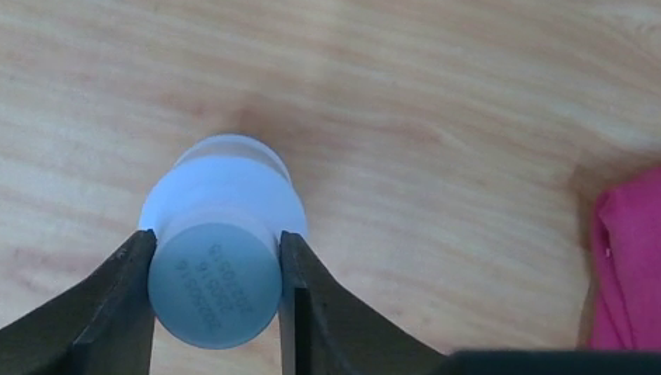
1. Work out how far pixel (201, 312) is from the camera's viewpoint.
Approx. 12.9 centimeters
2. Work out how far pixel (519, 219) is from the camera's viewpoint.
Approx. 24.5 centimeters
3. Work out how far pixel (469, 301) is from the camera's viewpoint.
Approx. 24.9 centimeters
